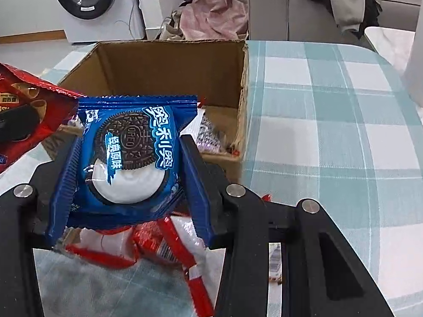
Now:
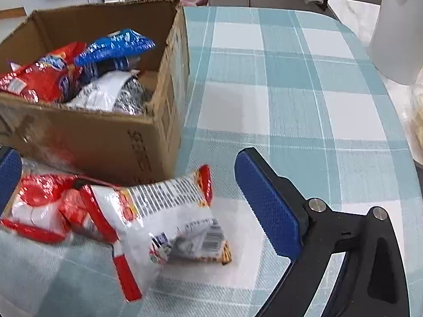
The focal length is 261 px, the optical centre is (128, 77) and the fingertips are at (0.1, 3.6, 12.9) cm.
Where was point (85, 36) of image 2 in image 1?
[152, 72]
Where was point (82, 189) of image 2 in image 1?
[159, 219]
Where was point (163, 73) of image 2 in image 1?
[242, 114]
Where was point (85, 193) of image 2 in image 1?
[163, 222]
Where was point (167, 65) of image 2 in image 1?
[244, 107]
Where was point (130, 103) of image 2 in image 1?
[208, 139]
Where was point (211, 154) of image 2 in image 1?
[269, 185]
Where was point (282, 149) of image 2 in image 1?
[330, 180]
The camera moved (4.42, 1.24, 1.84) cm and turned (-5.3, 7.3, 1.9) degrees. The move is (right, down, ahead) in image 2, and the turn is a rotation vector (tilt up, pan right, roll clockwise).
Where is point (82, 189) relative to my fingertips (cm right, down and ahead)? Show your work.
In image 1: (159, 219)
Lens distortion: too large to triangulate
Depth by eye: about 20.5 cm
Right of the camera: about -3.9 cm
Down from the camera: about 9.6 cm
From the fingertips = (right, down, depth) - fingertips = (-3.9, 9.6, 20.5) - (0.1, 3.6, 12.9) = (-4.0, 6.0, 7.6) cm
Would closing now pinch that exact spot? no
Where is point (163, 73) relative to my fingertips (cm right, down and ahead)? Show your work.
In image 1: (242, 114)
Lens distortion: too large to triangulate
Depth by eye: about 20.4 cm
Right of the camera = (x - centre x) * depth / focal length = (163 - 128) * 20.4 / 261 = 2.7 cm
Down from the camera = (y - centre y) * depth / focal length = (73 - 77) * 20.4 / 261 = -0.3 cm
From the fingertips = (right, down, depth) - fingertips = (2.7, -0.3, 20.4) - (0.1, 3.6, 12.9) = (2.6, -3.9, 7.5) cm
Would closing now pinch that exact spot? no
